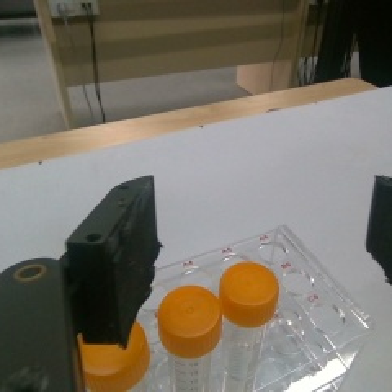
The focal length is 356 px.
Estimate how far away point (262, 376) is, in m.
0.153
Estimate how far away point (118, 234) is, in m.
0.076
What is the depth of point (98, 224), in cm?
7.8
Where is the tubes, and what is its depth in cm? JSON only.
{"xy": [188, 316], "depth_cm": 11.2}
